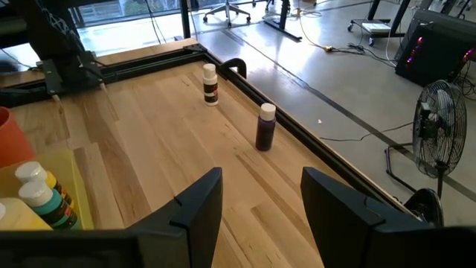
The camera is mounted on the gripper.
TCP-closest the red cup located at (15, 150) or the dark bottle located at (266, 119): The dark bottle
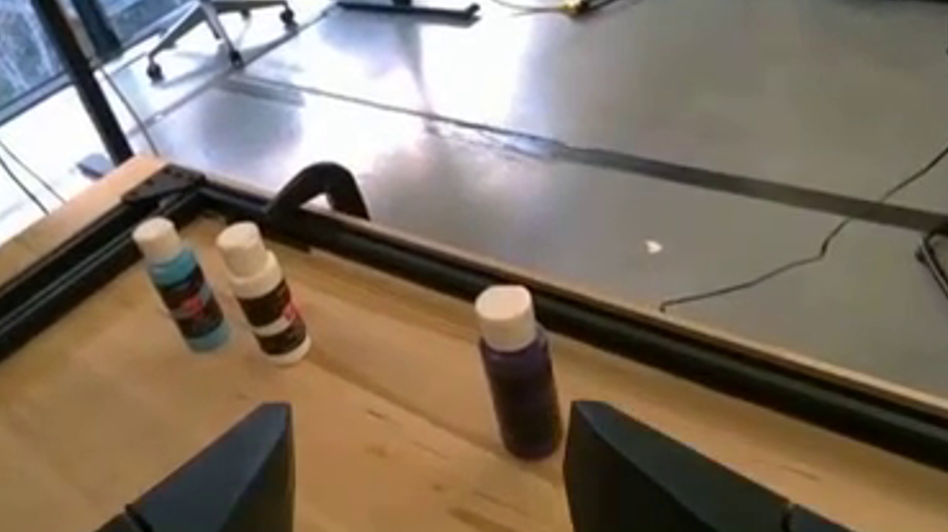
TCP-closest the white bottle located at (253, 263) or the purple bottle located at (515, 350): The purple bottle
